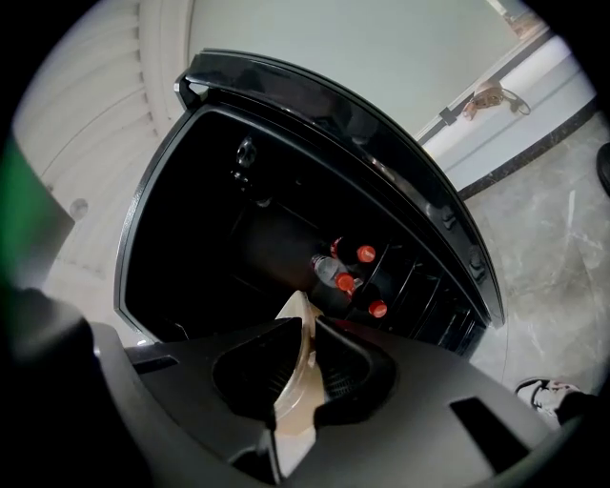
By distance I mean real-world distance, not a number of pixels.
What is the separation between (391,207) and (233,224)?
440 mm

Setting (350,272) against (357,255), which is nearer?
(357,255)

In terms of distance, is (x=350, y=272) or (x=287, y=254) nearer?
(x=350, y=272)

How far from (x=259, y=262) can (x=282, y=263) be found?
7.7 centimetres

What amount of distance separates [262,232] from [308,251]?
166mm

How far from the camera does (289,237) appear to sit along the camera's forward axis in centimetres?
47.6

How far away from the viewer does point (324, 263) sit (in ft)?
1.202

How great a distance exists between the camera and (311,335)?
4.01 inches

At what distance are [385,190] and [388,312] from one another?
240 millimetres

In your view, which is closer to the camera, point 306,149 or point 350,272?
point 306,149

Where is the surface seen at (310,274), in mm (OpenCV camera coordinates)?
(11, 100, 500)

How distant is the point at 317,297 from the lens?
1.666 ft

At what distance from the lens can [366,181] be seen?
0.511 ft

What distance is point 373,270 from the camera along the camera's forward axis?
0.260 m

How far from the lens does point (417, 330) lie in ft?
0.815

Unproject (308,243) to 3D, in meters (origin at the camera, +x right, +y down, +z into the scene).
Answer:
(0.004, -0.007, 0.488)

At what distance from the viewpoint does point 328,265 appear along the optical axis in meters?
0.358

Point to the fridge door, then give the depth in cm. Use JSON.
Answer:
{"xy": [428, 205], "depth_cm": 13.6}
